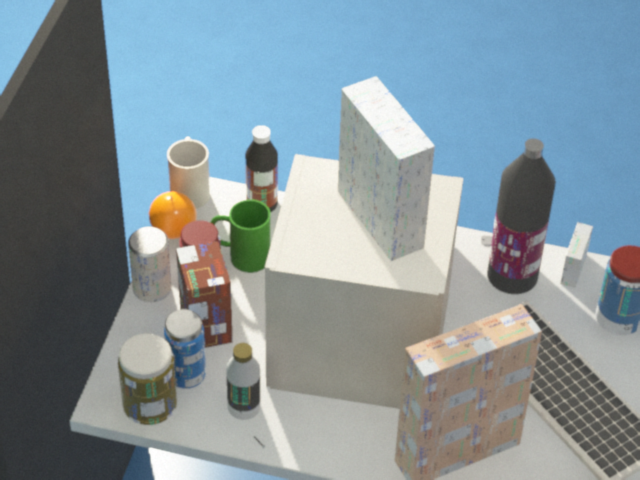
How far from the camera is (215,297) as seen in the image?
100.47 inches

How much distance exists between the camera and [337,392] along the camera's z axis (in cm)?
256.2

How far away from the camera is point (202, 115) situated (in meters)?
4.224

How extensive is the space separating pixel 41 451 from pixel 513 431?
2.852 feet

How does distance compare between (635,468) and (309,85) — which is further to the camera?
(309,85)

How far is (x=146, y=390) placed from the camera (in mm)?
2460

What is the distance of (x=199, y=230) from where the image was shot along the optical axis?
267.3cm

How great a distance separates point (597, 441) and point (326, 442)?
42.2cm

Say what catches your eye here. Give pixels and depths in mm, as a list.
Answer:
- bottle [243,383]: 2474 mm

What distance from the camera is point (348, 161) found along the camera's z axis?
239.9cm

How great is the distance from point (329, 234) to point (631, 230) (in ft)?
5.676

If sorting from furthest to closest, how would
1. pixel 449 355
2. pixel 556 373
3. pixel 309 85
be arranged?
pixel 309 85 > pixel 556 373 > pixel 449 355

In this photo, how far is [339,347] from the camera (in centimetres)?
247.7

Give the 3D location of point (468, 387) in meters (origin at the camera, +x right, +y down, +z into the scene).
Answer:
(0.215, 0.213, 2.331)

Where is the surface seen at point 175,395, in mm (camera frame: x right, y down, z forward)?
(-227, 244, 2529)

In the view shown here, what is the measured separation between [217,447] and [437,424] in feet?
1.199

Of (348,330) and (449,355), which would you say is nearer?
(449,355)

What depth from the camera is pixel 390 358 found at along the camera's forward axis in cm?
247.5
